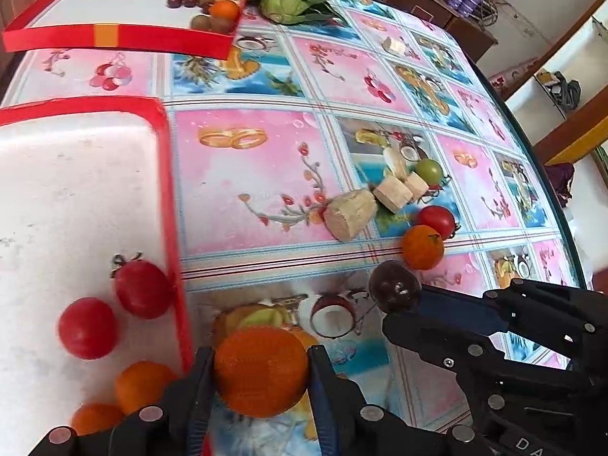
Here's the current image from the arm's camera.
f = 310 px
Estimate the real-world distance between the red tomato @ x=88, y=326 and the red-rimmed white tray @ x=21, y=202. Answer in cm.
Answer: Looks like 10.8 cm.
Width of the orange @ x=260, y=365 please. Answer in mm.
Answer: I'd estimate 33 mm.
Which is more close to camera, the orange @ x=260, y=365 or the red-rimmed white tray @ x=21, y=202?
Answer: The orange is closest.
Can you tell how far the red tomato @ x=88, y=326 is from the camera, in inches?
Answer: It's 5.1 in away.
